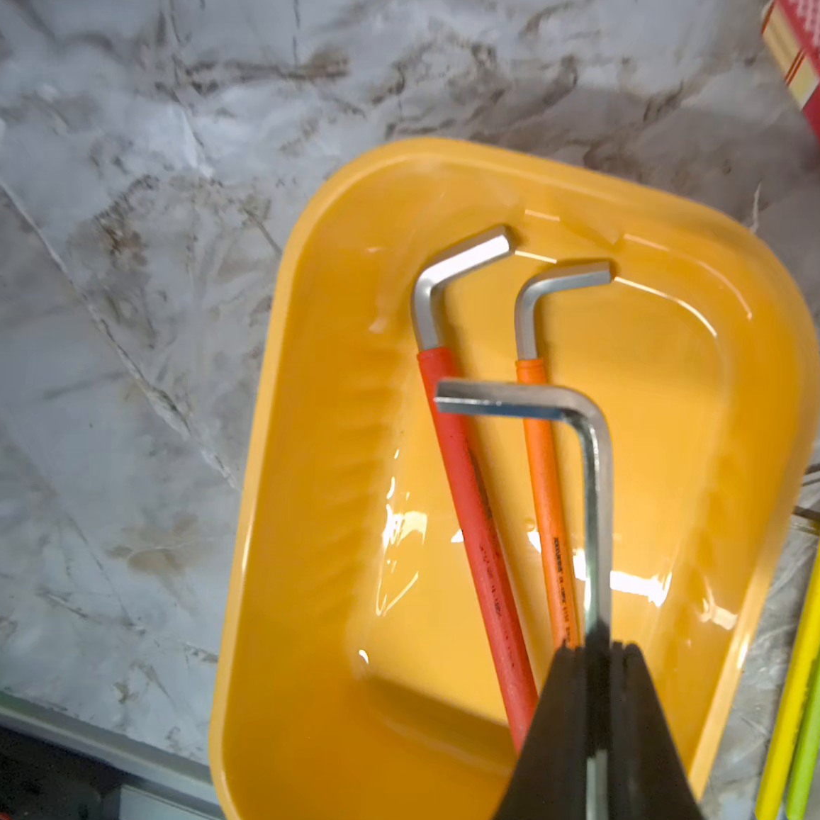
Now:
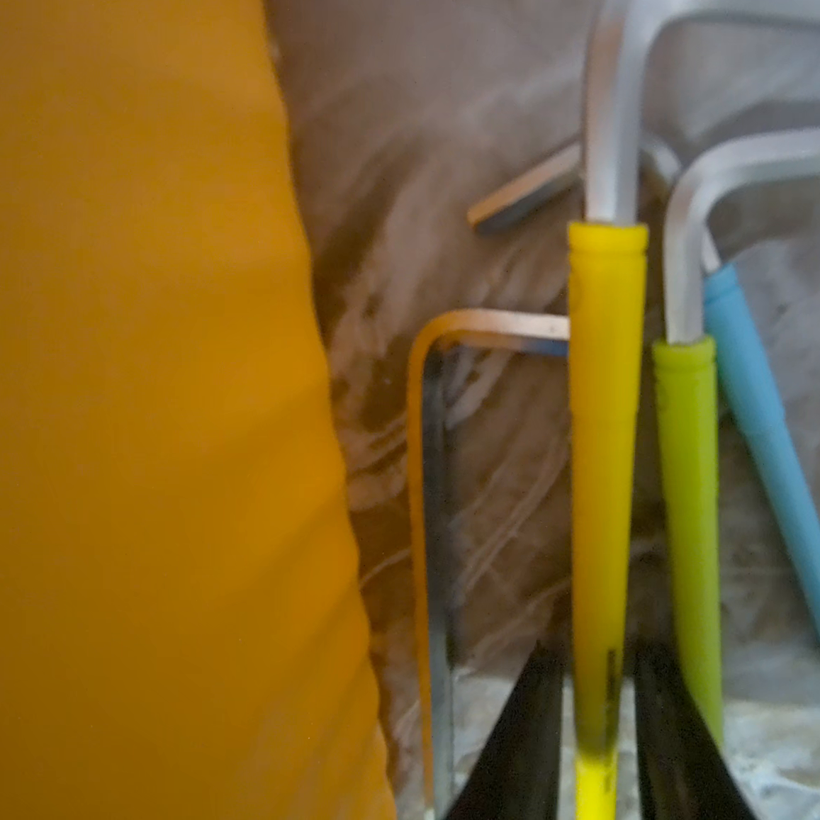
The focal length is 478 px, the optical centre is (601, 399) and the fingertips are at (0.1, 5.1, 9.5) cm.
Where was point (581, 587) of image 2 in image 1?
[801, 629]
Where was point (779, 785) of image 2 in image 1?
out of view
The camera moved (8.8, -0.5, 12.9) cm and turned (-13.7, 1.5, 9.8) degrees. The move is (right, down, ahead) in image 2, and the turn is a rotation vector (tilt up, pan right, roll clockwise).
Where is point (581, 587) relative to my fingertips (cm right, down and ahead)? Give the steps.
Match in image 1: (801, 629)
Lens distortion: small
Without the rotation = (801, 629) rotated by (13.7, -1.5, -9.8) degrees = (797, 467)
Parallax in x = 797 - 581 = 216 px
Pixels from centre = 797 - 601 = 196 px
Depth = (focal length * move right - pixels from centre * move ahead) / parallax = (478 * 8.8 - 196 * 12.9) / 216 = (4206.4 - 2528.4) / 216 = 1678 / 216 = 7.8 cm
Right of the camera ~ -0.3 cm
Down from the camera ~ 2.9 cm
Offset = (right, down, depth) - fingertips = (-0.3, 2.9, 7.8) - (0.1, 5.1, 9.5) = (-0.4, -2.2, -1.7) cm
Between the fingers? no
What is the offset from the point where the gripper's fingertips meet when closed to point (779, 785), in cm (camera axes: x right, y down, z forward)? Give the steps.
Match in image 1: out of view, so can't triangulate
Estimated depth ~ 10.5 cm
Right of the camera ~ 3.9 cm
Down from the camera ~ 7.9 cm
Offset = (right, down, depth) - fingertips = (3.9, 7.9, 10.5) - (0.1, 5.1, 9.5) = (3.8, 2.8, 1.0) cm
Between the fingers? no
